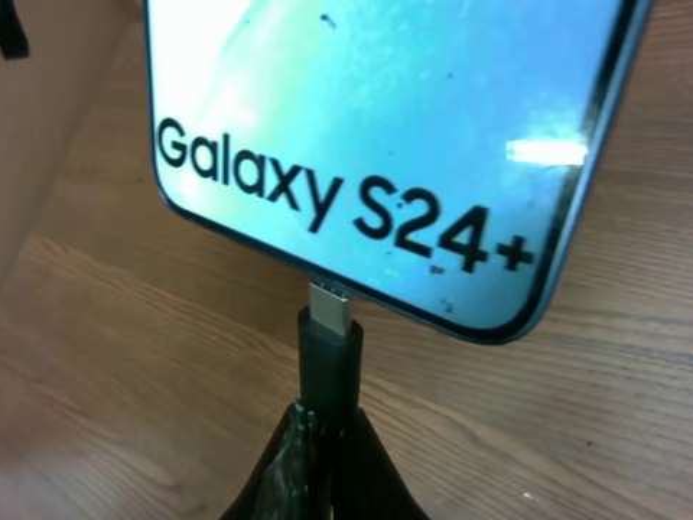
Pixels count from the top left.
### Farther one, the spot at pixel <46, 78> or the charger plug at <329, 347>?
the spot at pixel <46, 78>

### depth check: the spot at pixel <3, 68> beyond the spot at pixel <653, 104>?
yes

### What's the range from the camera to the spot at pixel <478, 408>? (in centimeters)
34.8 centimeters

### Work out how far the spot at pixel <342, 376> is from the camera's viewpoint. (in centimeters)
8.4 centimeters

### Say the depth of the spot at pixel <672, 428>. (in centimeters)
29.5 centimeters

### The spot at pixel <270, 266> — depth? (in centimeters)
47.3 centimeters

